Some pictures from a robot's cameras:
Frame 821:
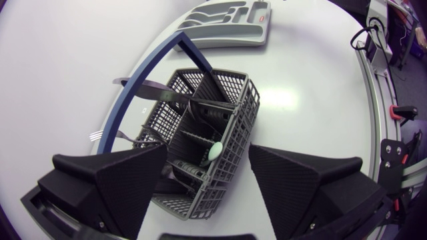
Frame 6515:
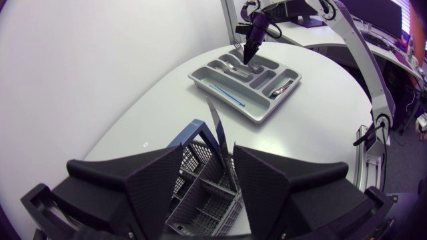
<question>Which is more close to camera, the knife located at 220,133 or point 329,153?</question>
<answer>knife located at 220,133</answer>
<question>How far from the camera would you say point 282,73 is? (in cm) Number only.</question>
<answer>49.6</answer>
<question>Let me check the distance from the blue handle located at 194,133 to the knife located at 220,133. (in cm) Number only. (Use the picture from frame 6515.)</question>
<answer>6.5</answer>
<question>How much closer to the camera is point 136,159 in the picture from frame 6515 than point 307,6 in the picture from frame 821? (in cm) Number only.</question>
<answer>34.1</answer>
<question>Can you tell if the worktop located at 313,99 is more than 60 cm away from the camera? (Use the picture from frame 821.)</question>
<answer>no</answer>
